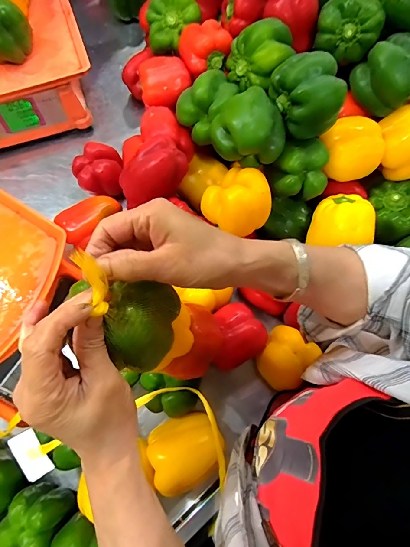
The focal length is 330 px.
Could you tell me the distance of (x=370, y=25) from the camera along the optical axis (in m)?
0.458

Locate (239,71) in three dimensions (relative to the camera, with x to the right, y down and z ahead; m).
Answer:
(0.050, -0.294, 0.488)

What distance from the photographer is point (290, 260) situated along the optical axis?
0.273 m

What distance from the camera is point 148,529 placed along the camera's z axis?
252mm

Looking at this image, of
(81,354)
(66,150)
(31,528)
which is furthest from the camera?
(66,150)

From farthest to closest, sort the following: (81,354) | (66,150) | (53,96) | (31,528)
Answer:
1. (66,150)
2. (53,96)
3. (31,528)
4. (81,354)

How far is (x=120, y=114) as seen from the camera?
26.58 inches

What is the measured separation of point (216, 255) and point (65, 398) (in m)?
0.138

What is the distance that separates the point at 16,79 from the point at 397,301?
664mm

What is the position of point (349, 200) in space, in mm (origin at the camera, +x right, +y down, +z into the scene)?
(208, -106, 483)

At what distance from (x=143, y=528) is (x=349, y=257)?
27.4 centimetres

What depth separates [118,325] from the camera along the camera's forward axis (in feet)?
0.808

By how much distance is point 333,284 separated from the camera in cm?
29.0

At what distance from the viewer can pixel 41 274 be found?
1.547ft

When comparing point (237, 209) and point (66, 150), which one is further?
point (66, 150)

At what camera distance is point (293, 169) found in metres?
0.456

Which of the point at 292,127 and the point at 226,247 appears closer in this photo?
the point at 226,247

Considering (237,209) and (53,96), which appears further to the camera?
(53,96)

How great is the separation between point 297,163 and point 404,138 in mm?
179

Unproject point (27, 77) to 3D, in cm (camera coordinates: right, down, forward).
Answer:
(-30.2, -33.4, 56.9)

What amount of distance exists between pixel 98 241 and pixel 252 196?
0.849ft

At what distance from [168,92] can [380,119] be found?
0.339m

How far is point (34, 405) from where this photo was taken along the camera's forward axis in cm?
20.4
